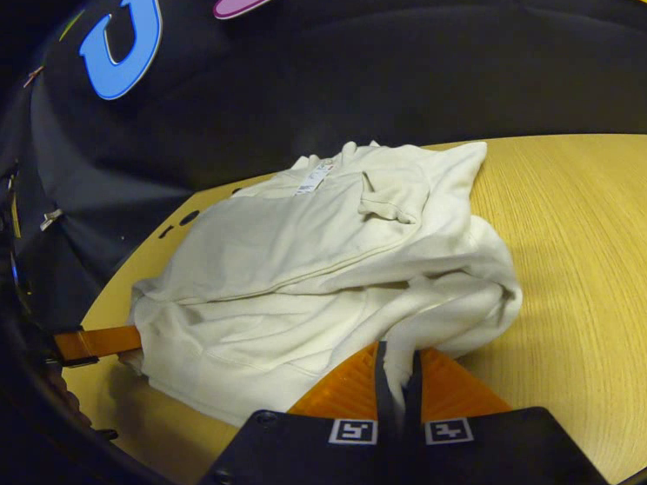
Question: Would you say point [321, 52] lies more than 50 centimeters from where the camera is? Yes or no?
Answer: No.

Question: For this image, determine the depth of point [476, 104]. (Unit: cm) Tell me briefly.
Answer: Measured from the camera, point [476, 104] is 30.7 centimeters away.

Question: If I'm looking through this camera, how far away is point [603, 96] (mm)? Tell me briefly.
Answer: The z-distance from the camera to point [603, 96] is 190 millimeters.

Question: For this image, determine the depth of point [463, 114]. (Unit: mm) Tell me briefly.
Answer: Point [463, 114] has a depth from the camera of 331 millimeters.

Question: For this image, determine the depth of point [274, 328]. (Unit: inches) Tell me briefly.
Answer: The camera sees point [274, 328] at a depth of 8.5 inches.

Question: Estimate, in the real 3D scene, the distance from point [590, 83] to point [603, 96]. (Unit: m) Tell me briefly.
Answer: distance from point [590, 83] to point [603, 96] is roughly 0.035 meters

